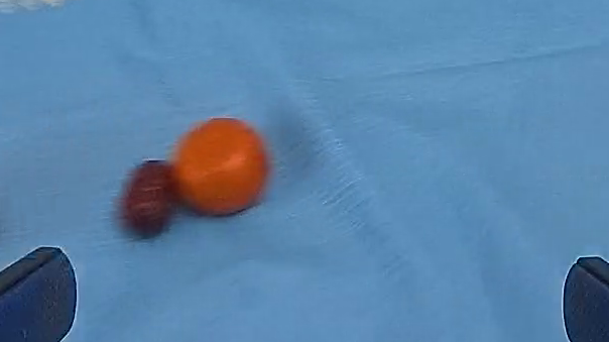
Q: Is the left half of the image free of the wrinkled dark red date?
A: No.
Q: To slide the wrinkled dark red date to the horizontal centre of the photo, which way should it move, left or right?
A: Right.
